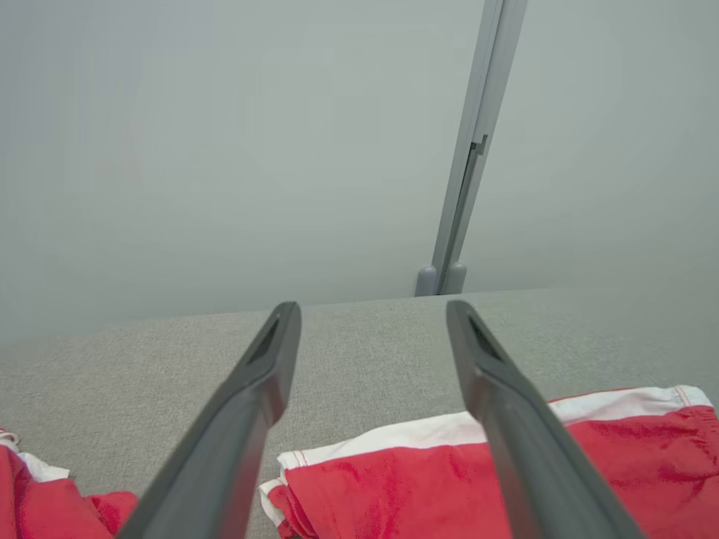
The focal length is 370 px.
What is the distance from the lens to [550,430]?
0.06m

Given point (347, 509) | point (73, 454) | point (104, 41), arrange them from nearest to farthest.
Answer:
point (347, 509), point (73, 454), point (104, 41)

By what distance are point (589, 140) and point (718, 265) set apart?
66.2cm

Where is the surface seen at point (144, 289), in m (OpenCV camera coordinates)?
(-0.368, 0.034, 0.653)

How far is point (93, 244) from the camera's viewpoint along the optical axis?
58.9 centimetres

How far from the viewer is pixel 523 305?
0.46 metres

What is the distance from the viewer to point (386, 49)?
0.52m

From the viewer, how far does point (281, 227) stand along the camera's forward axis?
25.20 inches

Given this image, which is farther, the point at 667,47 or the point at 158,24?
the point at 667,47

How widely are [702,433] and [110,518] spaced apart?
384mm

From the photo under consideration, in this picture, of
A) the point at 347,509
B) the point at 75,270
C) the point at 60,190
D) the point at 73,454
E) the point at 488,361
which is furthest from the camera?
the point at 75,270

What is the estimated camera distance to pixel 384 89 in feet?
1.79

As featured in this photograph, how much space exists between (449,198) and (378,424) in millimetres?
483

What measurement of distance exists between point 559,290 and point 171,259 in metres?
0.61

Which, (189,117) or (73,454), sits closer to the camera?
(73,454)

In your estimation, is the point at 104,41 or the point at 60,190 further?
the point at 60,190

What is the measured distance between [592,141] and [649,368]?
0.48 meters

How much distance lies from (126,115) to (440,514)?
0.58m

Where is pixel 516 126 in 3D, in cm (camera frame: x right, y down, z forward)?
(27.5, -25.0, 62.8)

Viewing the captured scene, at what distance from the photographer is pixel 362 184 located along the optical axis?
62.6 cm

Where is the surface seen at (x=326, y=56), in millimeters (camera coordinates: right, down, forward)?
(-45, -295, 506)

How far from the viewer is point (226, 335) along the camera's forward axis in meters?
0.40

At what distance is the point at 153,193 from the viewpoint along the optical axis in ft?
1.85
